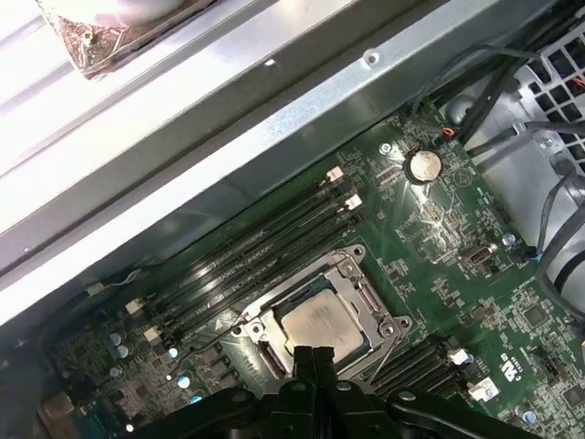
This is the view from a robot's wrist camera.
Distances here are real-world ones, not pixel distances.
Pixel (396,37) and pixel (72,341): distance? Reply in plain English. Best guess: 25.6cm.
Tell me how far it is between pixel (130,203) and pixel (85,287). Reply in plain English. Looks like 12.2cm.
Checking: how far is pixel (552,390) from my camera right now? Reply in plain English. About 23.5cm.
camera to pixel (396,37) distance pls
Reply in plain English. Looks like 8.9cm.
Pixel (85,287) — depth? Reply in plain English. Roughly 18.4cm.
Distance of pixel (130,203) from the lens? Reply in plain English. 8.8cm, roughly.
